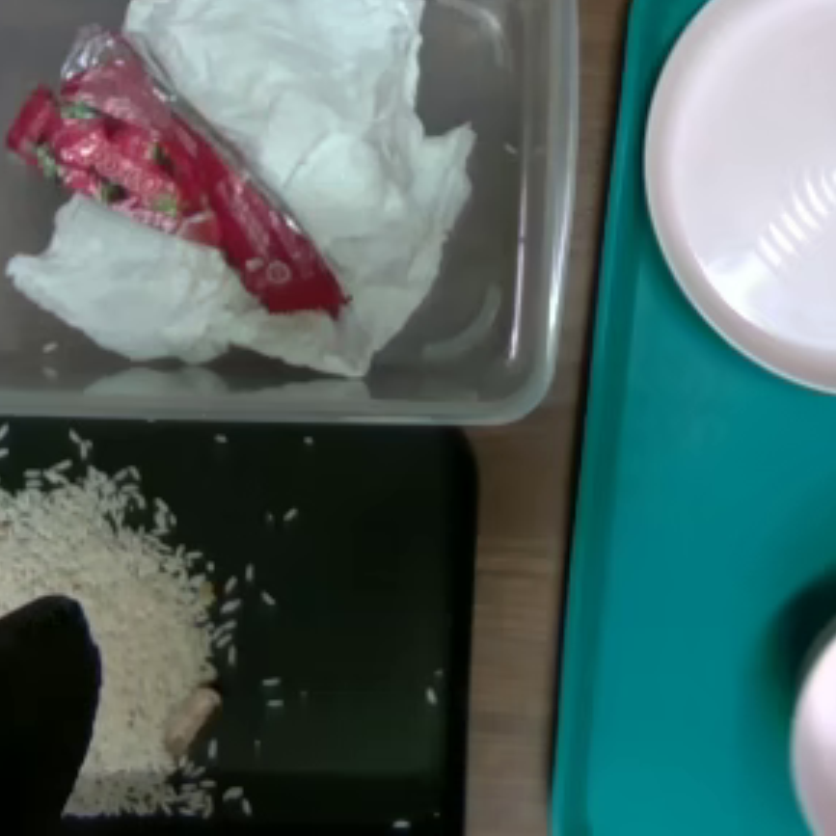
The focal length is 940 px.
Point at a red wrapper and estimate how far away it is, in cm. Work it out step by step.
Location: (105, 137)
Opposite edges: (59, 88), (333, 314)
Size in pixels = √((333 − 59)² + (314 − 88)²) = 355 px
Physical size ≈ 12.9 cm
Depth = focal length × physical size ÷ size in pixels = 940 × 12.9 ÷ 355 = 34.2 cm
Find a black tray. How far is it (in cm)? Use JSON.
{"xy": [345, 762], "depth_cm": 38.2}
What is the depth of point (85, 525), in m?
0.378
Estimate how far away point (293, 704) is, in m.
0.382
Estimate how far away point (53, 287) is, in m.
0.363
